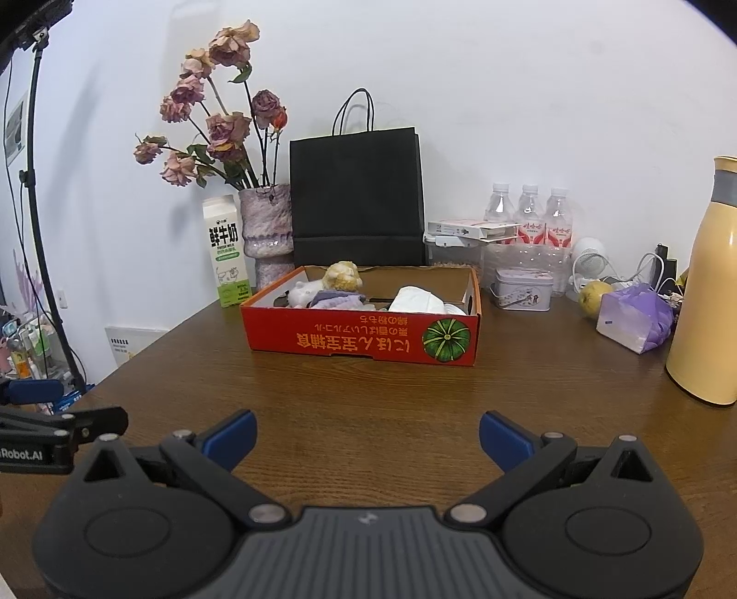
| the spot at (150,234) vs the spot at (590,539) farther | the spot at (150,234) |
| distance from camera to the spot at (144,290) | 96 centimeters |
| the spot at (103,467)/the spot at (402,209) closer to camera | the spot at (103,467) |
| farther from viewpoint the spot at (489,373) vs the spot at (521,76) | the spot at (521,76) |
